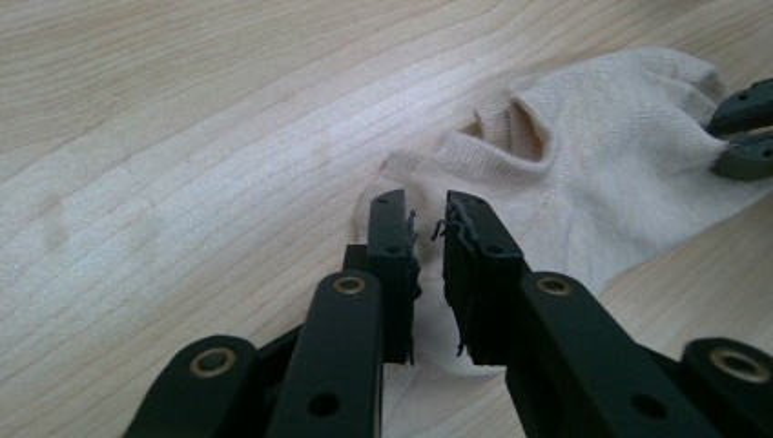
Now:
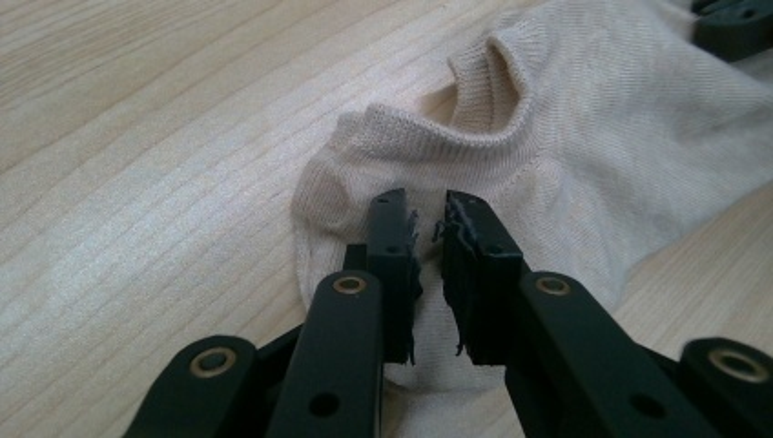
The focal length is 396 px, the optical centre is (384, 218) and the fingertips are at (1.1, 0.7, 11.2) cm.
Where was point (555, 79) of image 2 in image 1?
[562, 130]
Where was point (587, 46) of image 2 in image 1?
[587, 105]
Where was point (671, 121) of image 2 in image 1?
[654, 162]
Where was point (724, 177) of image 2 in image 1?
[695, 209]
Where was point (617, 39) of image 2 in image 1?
[610, 99]
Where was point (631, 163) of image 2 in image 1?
[619, 196]
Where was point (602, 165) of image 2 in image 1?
[596, 197]
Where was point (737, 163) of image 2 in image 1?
[708, 197]
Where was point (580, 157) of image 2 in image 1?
[581, 190]
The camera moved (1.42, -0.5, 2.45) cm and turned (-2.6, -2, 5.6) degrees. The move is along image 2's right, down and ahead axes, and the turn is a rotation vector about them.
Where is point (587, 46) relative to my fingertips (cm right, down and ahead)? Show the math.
In image 1: (587, 105)
Lens distortion: small
Corrected for the turn = (587, 105) rotated by (2.6, 2, -5.6) degrees = (595, 62)
Parallax in y = 62 - 46 = 16 px
Pixels from centre = 62 - 218 = -156 px
Depth = (focal length × move down - pixels from centre × move ahead) / parallax = (396 × (-0.5) - (-156) × 2.45) / 16 = (-198 - (-382.2)) / 16 = 184.2 / 16 = 11.5 cm
Right of the camera = (x - centre x) × depth / focal length = (587 - 384) × 11.5 / 396 = 5.9 cm
Down from the camera = (y - centre y) × depth / focal length = (46 - 218) × 11.5 / 396 = -5.0 cm
Offset = (right, down, depth) - fingertips = (5.9, -5.0, 11.5) - (1.1, 0.7, 11.2) = (4.8, -5.7, 0.3) cm
Would the fingertips close on that exact spot? no
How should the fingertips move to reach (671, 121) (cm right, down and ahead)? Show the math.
In image 1: (654, 162)
Lens distortion: small
Corrected for the turn = (654, 162) rotated by (2.6, 2, -5.6) degrees = (669, 114)
Parallax in y = 114 - 121 = -7 px, too small to triangulate
Depth by eye ≈ 12.3 cm
Right of the camera = (x - centre x) × depth / focal length = (671 - 384) × 12.3 / 396 = 8.9 cm
Down from the camera = (y - centre y) × depth / focal length = (121 - 218) × 12.3 / 396 = -3.0 cm
Offset = (right, down, depth) - fingertips = (8.9, -3.0, 12.3) - (1.1, 0.7, 11.2) = (7.8, -3.7, 1.1) cm
Would the fingertips close on that exact spot? no
